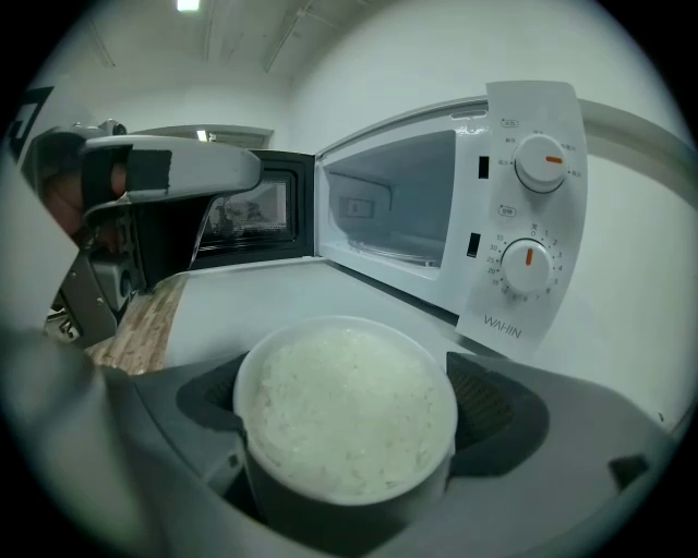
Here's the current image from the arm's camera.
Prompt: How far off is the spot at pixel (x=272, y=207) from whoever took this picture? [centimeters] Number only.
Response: 32.1

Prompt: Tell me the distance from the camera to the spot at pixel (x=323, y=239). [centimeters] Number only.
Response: 38.2

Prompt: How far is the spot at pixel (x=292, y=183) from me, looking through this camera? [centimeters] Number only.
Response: 31.3

